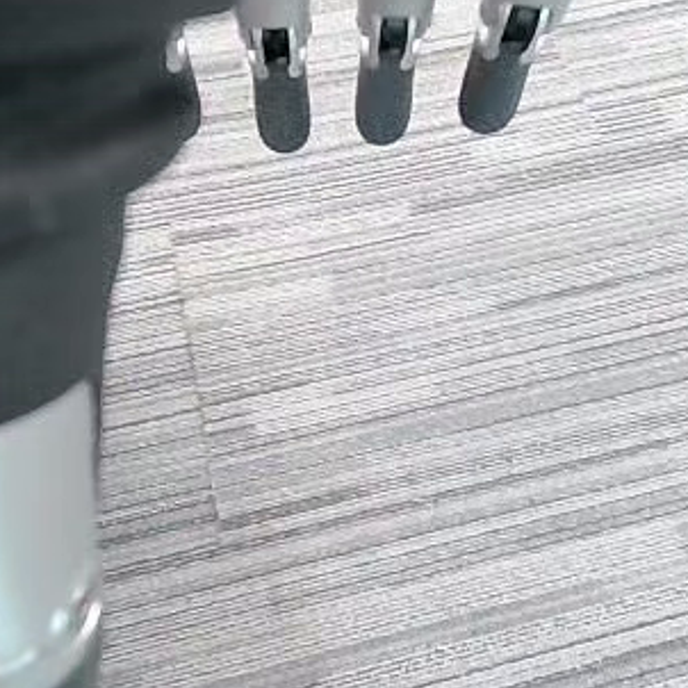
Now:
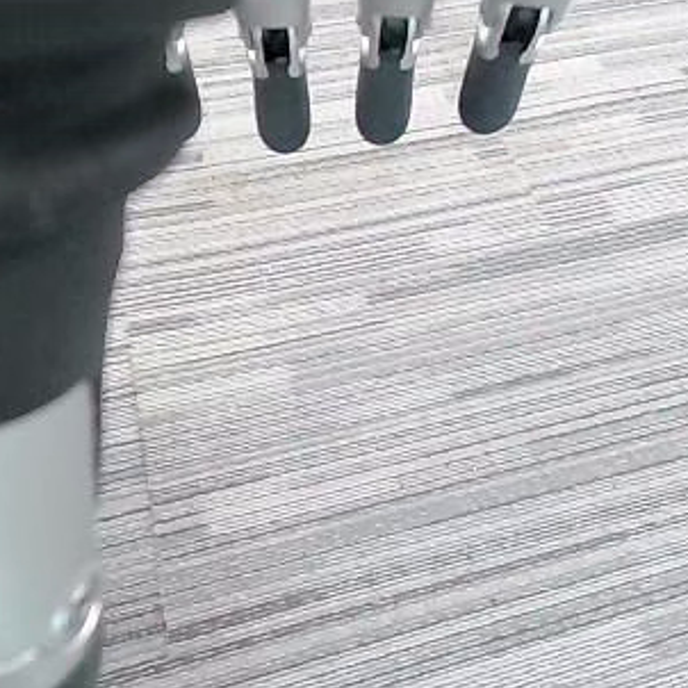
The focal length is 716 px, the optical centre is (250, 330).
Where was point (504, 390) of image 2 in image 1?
[549, 301]
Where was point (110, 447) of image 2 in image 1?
[159, 351]
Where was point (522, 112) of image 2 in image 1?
[579, 14]
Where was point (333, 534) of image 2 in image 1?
[376, 436]
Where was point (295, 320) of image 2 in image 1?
[337, 231]
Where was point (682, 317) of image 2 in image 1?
out of view
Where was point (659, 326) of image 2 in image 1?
out of view
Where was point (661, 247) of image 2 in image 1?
out of view
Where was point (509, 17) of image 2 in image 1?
on the gripper
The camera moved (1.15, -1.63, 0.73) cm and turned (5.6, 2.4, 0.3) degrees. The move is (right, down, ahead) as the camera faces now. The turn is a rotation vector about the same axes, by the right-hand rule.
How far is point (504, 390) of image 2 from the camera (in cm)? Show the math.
In image 1: (549, 301)
Lens distortion: small
Corrected for the turn = (549, 301) rotated by (-5.6, -2.4, -0.3) degrees = (515, 369)
Shift in y = 369 − 390 = -21 px
Pixels from centre = 369 − 330 = 39 px
Depth = (focal length × move down − pixels from centre × move ahead) / shift = (716 × (-1.63) − 39 × 0.73) / (-21) = (-1167.08 − 28.47) / (-21) = -1195.55 / (-21) = 56.9 cm
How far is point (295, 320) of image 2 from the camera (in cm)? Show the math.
In image 1: (337, 231)
Lens distortion: small
Corrected for the turn = (337, 231) rotated by (-5.6, -2.4, -0.3) degrees = (306, 301)
Shift in y = 301 − 320 = -19 px
Pixels from centre = 301 − 330 = -29 px
Depth = (focal length × move down − pixels from centre × move ahead) / shift = (716 × (-1.63) − (-29) × 0.73) / (-19) = (-1167.08 − (-21.17)) / (-19) = -1145.91 / (-19) = 60.3 cm
